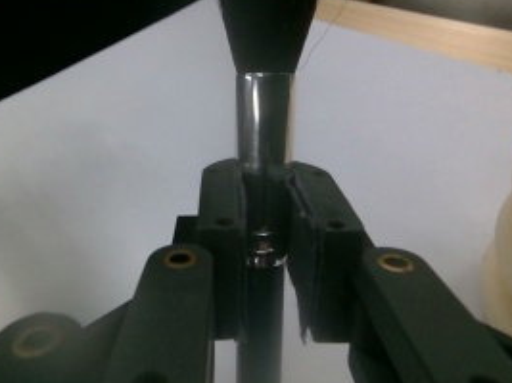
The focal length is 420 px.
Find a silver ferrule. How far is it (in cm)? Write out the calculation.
Location: (263, 89)
Endpoints: (264, 73), (264, 171)
Span in the image = 171 - 73 = 98 px
True span: about 1.9 cm
Distance from the camera = focal length * true span / span in the image = 420 * 1.9 / 98 = 8.1 cm
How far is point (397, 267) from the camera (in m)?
0.071
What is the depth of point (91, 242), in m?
0.285
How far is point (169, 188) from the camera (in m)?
0.309
